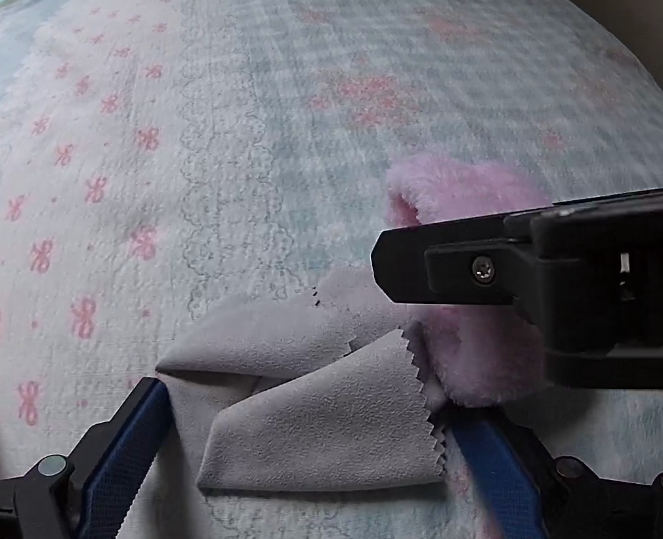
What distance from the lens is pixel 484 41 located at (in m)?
0.231

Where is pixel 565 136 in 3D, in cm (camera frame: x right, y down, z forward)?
(12.6, -7.1, 18.3)

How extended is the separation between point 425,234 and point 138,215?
11.6cm

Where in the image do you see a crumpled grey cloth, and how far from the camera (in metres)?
(312, 412), 0.101 metres

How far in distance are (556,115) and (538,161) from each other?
0.165 ft

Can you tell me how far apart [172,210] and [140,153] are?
4.3cm

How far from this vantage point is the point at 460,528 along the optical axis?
0.095 metres

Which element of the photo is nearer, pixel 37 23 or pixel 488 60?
pixel 488 60

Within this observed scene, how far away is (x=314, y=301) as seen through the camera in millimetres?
123

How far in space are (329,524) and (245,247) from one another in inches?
3.74

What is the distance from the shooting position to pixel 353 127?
0.175 m

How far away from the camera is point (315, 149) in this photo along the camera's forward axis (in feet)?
0.549

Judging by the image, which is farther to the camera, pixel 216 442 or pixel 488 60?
pixel 488 60

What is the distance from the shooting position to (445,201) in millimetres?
103

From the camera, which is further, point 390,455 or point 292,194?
point 292,194

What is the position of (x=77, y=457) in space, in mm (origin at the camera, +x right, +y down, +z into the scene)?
(-57, 42, 71)

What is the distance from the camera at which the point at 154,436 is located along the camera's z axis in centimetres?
9.7

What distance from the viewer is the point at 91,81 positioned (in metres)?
0.196
